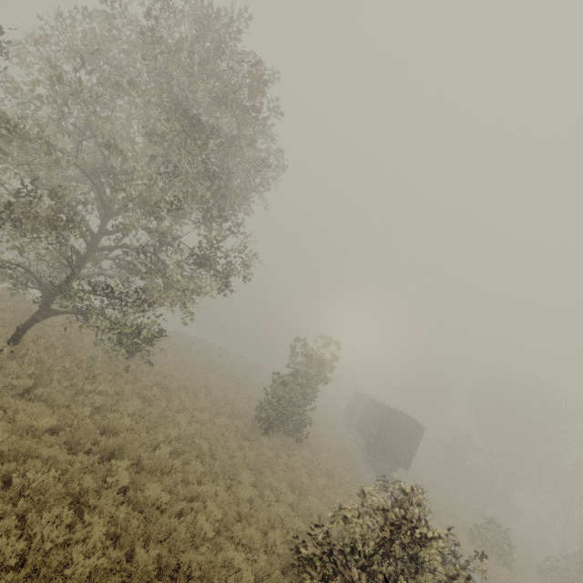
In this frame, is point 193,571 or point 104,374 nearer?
point 193,571

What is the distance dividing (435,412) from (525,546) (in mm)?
28064

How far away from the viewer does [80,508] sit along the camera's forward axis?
6473 mm

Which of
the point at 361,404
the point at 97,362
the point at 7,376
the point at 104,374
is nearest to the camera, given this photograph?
the point at 7,376

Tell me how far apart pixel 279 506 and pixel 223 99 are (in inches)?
541

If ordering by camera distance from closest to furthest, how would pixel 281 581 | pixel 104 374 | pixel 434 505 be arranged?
pixel 281 581, pixel 104 374, pixel 434 505

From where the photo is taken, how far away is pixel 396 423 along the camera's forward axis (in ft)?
80.6

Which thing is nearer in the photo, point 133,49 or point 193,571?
point 193,571

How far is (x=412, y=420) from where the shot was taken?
2452 centimetres

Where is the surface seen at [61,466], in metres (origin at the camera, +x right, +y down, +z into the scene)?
(-5.39, 4.11, 6.84)

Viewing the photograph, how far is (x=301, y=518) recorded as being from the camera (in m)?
10.6

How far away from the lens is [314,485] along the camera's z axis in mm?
14359

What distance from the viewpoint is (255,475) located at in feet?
41.2

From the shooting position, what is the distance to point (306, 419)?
19.9m

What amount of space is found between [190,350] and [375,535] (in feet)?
94.8

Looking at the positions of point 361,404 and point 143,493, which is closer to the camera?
point 143,493

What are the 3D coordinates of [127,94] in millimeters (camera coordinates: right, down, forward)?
(-5486, -6581, 9727)

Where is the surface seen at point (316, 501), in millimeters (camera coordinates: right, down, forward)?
(1080, 9055, 12570)

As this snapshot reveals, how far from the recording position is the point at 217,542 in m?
7.43
